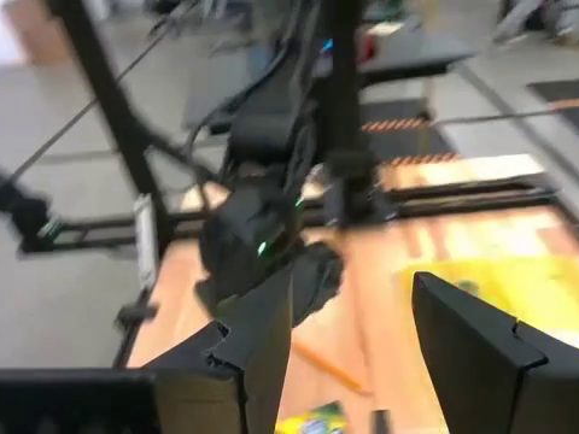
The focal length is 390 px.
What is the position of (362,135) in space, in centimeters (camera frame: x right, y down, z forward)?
(11.7, -12.9, 61.4)

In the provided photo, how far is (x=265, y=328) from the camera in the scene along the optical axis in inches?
2.89

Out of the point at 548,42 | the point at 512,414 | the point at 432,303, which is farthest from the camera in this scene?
the point at 548,42

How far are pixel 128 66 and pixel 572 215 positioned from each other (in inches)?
182.34

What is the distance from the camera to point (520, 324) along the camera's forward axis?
0.070m

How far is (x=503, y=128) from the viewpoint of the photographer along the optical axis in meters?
2.667

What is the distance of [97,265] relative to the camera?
1.973 meters

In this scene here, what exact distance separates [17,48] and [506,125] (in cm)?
529.1

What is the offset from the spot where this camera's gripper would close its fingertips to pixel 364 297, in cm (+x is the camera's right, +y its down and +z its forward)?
(9.7, 10.4, 48.5)

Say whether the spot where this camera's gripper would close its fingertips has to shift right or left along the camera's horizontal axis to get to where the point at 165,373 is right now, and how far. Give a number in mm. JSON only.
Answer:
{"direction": "left", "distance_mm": 31}

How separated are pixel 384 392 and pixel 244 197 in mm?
308

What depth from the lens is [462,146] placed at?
2551 mm

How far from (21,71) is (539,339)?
622.8 cm

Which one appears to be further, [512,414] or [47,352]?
[47,352]

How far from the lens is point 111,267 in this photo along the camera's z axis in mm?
1951

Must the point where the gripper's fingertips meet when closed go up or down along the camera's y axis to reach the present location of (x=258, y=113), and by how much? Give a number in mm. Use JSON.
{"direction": "up", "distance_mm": 116}

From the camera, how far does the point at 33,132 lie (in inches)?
137.61

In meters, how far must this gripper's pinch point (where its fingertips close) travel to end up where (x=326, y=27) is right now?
0.374

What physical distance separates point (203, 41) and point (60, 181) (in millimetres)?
3129

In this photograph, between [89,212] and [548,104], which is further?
[548,104]

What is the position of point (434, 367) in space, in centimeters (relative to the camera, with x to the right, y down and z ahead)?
(3.4, 3.5, 8.9)

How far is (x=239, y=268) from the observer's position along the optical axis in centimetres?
33.9

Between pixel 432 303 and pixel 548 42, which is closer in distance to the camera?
pixel 432 303

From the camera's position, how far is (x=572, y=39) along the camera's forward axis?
392.1 cm

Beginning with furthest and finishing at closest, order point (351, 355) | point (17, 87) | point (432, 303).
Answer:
point (17, 87)
point (351, 355)
point (432, 303)

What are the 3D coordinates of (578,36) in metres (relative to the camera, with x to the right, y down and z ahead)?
(3.075, -1.921, 3.902)

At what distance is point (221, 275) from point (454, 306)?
11.49 inches
